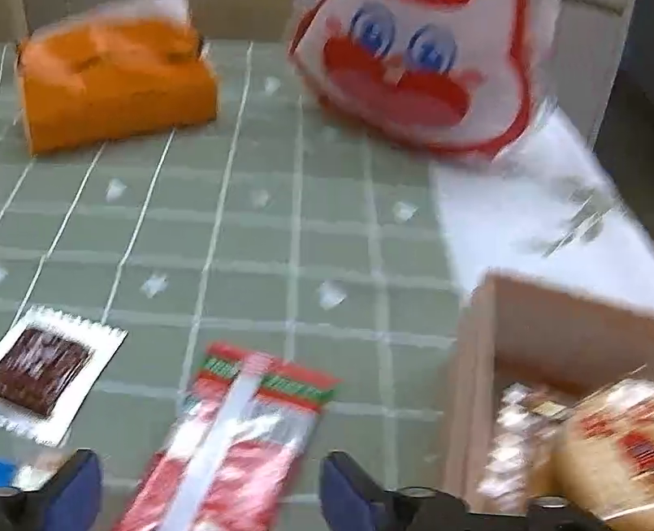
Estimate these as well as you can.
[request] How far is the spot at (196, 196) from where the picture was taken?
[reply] 0.400 m.
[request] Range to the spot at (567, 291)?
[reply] 0.264 m.
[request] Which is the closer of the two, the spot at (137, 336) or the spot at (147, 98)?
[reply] The spot at (137, 336).
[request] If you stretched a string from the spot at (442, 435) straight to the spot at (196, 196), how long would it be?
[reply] 0.228 m.
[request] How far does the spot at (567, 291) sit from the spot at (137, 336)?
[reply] 0.214 m.
